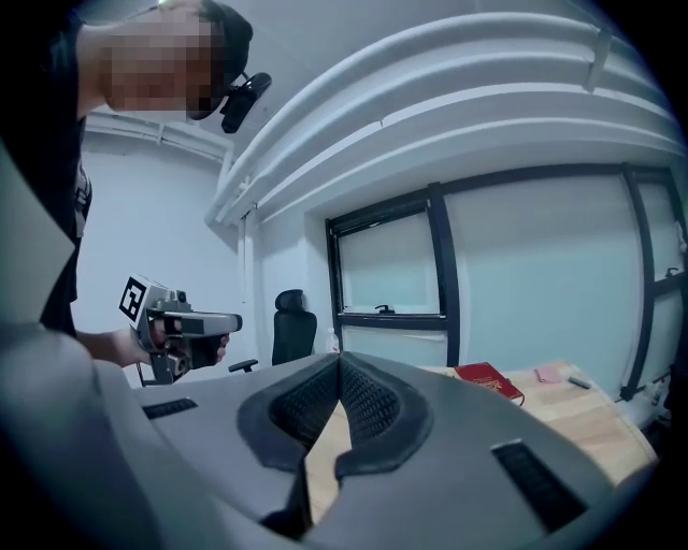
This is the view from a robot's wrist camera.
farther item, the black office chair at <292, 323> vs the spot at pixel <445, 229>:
the black office chair at <292, 323>
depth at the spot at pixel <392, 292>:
1.20 m
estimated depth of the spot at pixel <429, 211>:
0.99 m
